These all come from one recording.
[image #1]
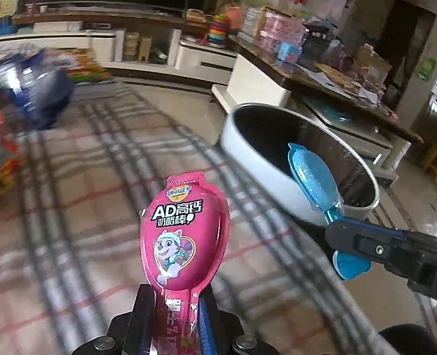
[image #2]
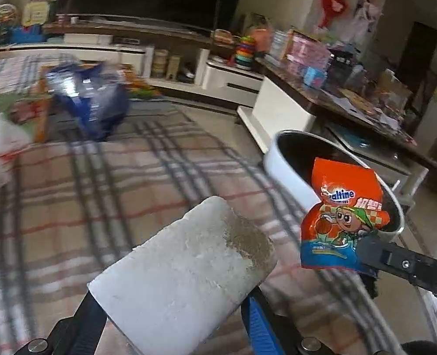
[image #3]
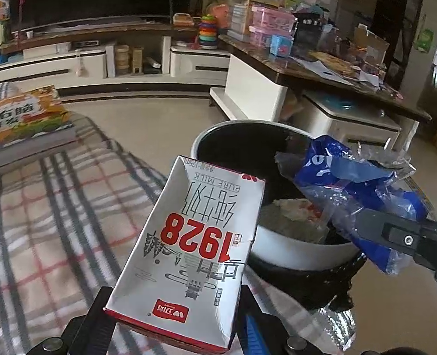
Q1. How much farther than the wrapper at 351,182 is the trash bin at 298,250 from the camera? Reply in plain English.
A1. Around 1.1 inches deeper.

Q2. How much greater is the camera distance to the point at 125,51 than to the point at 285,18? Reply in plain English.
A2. The point at 125,51 is farther by 16.8 inches.

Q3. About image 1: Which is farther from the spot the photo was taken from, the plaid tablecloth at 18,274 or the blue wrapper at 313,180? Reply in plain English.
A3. I'd go with the blue wrapper.

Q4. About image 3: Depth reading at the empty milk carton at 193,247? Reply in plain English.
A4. Around 4.1 inches.

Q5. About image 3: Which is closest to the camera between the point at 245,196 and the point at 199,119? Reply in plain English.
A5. It looks like the point at 245,196 is nearer.

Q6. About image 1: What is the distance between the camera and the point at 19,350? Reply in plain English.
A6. It's about 3.3 inches away.

